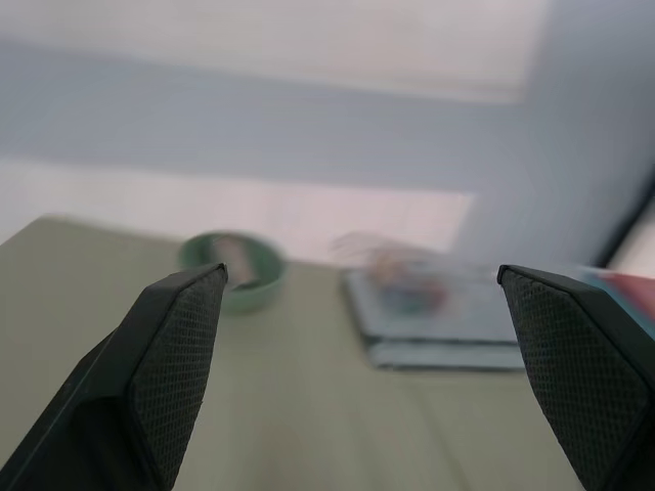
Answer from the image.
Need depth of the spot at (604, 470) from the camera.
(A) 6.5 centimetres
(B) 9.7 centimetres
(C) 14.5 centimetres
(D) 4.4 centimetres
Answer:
A
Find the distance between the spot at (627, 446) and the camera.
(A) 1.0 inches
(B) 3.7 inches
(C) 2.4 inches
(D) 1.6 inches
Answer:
C
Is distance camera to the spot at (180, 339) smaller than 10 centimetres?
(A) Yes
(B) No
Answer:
A
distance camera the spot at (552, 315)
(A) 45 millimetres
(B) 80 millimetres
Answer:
B
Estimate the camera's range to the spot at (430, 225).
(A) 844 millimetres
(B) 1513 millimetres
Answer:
A
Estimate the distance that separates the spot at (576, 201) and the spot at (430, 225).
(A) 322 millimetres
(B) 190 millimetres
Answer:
A
